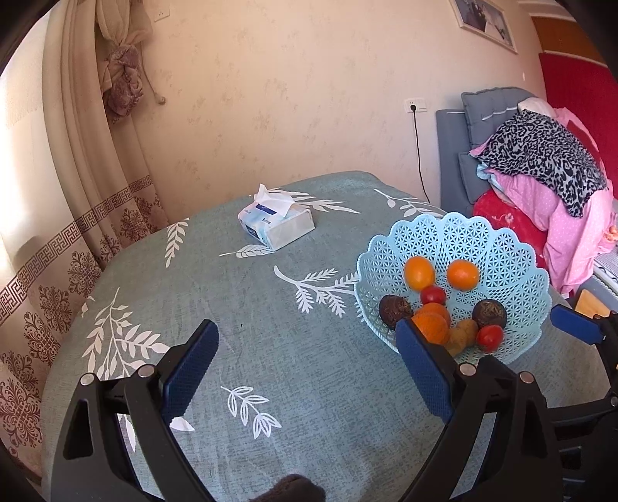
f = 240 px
[request] Could you estimate how far the orange at (x=432, y=326) is from the camera? Answer in metres. Digits only.
[reply] 0.159
[request] How far away does the basket at (x=463, y=226) sit from the point where this was shot? Answer in metres. Digits only.
[reply] 0.261
[request] Identify whichever of the tissue pack at (x=276, y=226) and the spot at pixel (x=467, y=236) lies farther from the camera.
[reply] tissue pack at (x=276, y=226)
[request] Give me the depth of the spot at pixel (x=457, y=175). Answer in metres. Digits only.
[reply] 1.237
[request] the depth at the spot at pixel (x=289, y=116)? Answer in metres. Digits only.
[reply] 1.027
